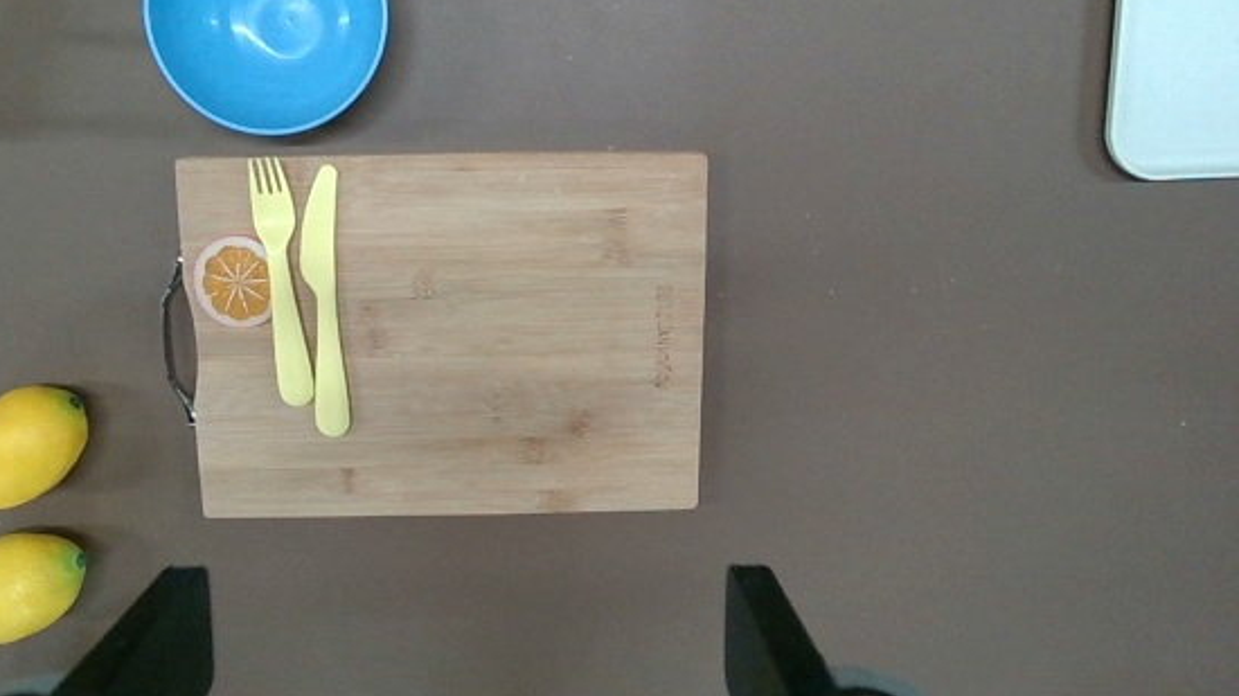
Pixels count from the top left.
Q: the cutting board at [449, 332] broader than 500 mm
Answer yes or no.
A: No.
